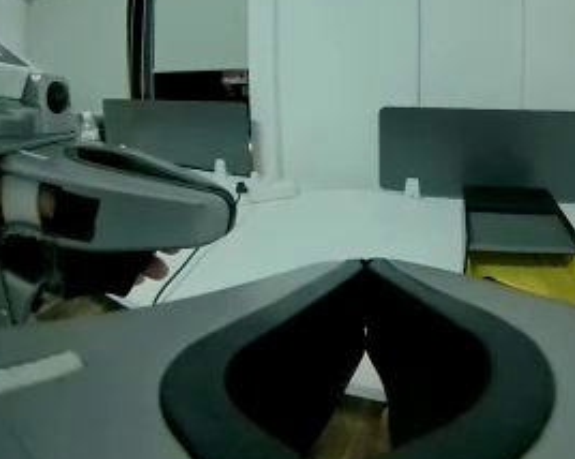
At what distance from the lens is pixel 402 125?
77.1 centimetres

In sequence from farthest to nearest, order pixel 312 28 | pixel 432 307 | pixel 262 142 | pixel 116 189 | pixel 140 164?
pixel 262 142
pixel 312 28
pixel 140 164
pixel 116 189
pixel 432 307

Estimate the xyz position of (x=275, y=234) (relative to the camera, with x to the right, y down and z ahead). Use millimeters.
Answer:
(-26, 12, 758)

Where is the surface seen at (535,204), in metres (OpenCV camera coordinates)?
(0.503, -0.016, 0.563)

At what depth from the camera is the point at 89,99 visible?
5.700 ft

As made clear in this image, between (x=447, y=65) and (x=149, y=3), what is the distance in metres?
1.437

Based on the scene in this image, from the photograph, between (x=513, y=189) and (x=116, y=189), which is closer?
(x=116, y=189)

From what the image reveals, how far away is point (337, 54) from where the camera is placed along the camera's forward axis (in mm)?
873

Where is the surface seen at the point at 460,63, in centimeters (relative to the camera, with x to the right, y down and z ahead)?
(47.4, -43.8, 72.6)

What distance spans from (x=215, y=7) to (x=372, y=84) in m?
0.826

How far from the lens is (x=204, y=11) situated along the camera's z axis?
47.49 inches

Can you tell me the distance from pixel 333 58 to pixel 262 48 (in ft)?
0.809

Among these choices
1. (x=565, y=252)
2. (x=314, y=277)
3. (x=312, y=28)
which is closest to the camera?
(x=314, y=277)

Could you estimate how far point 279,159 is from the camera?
1.117 metres

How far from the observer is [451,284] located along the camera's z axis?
0.299 ft

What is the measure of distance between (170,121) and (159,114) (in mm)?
63

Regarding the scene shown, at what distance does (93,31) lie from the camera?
1.540 metres

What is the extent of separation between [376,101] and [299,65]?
28.2cm

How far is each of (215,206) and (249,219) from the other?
0.682 meters

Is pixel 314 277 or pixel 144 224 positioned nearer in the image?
pixel 314 277

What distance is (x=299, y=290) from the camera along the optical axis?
9.7cm

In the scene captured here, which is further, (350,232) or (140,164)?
(350,232)

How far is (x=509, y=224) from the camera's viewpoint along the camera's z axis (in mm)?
547
